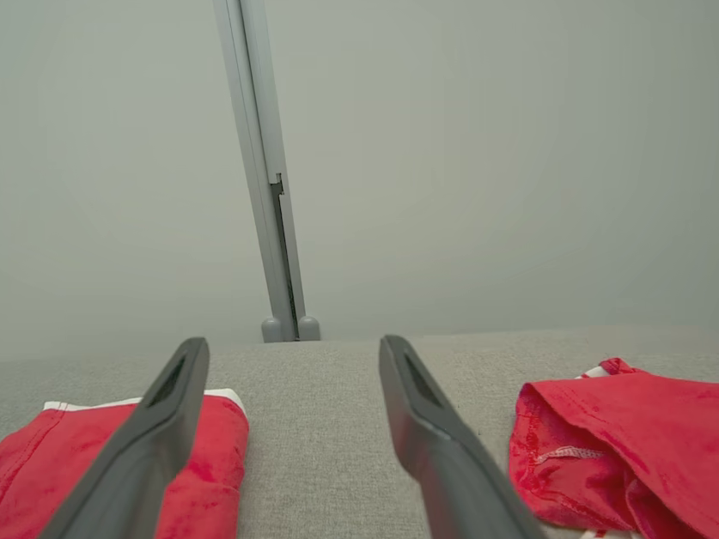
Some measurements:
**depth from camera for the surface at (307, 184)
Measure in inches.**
Approximately 27.9 in

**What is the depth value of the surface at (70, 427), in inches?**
Approximately 9.3 in

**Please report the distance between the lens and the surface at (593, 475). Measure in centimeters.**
Approximately 22.9 cm

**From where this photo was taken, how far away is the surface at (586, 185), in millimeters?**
Approximately 724 mm

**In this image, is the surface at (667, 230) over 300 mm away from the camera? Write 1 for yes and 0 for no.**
1

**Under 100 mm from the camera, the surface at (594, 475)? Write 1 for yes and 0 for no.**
0

